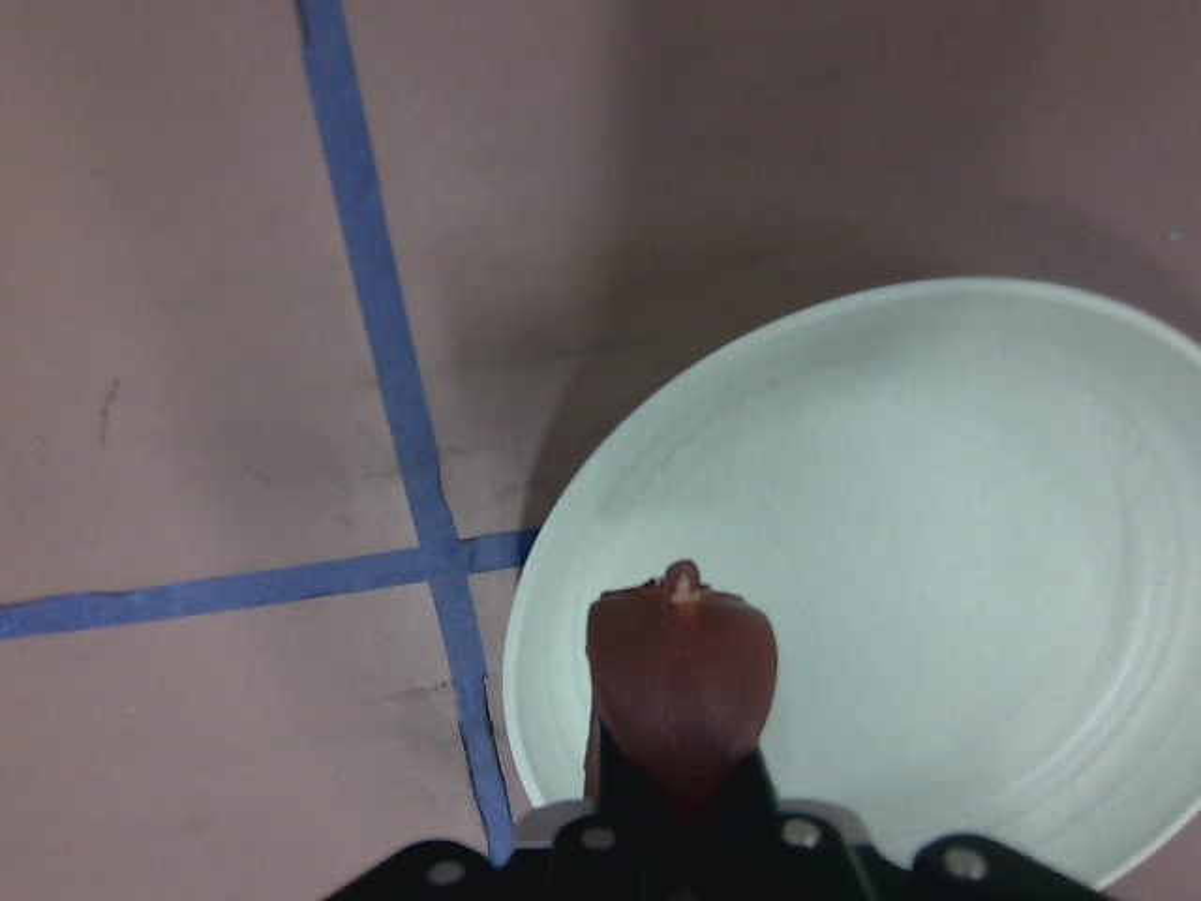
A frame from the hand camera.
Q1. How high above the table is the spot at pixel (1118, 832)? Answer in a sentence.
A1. Measured up from the table, the spot at pixel (1118, 832) is at 1.9 centimetres.

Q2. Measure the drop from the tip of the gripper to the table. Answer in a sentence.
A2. The tool tip's height over the table is 7.4 centimetres.

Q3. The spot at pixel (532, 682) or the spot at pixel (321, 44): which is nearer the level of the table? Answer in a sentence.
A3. The one that's lower is the spot at pixel (321, 44).

